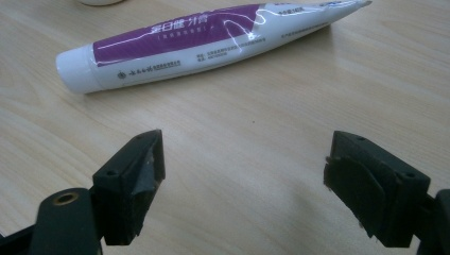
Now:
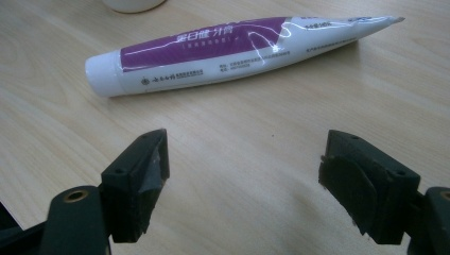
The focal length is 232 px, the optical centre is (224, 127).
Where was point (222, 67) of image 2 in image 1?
[199, 57]
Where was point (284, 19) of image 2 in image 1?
[258, 6]
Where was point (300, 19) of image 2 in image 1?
[274, 6]
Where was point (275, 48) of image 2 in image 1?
[250, 35]
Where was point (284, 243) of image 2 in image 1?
[270, 223]
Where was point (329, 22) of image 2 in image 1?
[302, 8]
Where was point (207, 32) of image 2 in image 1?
[182, 22]
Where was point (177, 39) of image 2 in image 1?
[152, 31]
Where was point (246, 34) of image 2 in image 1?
[222, 22]
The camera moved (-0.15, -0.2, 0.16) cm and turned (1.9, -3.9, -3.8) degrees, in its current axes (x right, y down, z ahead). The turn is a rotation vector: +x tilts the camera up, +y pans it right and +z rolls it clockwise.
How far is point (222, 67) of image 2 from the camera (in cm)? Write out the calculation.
Match in image 1: (199, 57)
Lens distortion: small
With the camera's turn undone = (199, 57) rotated by (-1.9, 3.9, 3.8) degrees = (219, 65)
Shift in x = 219 - 222 = -3 px, too small to triangulate
Depth by eye ≈ 14.8 cm
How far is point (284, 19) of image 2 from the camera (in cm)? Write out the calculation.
Match in image 1: (258, 6)
Lens distortion: small
With the camera's turn undone = (258, 6) rotated by (-1.9, 3.9, 3.8) degrees = (281, 17)
Shift in x = 281 - 284 = -3 px, too small to triangulate
Depth by eye ≈ 14.8 cm
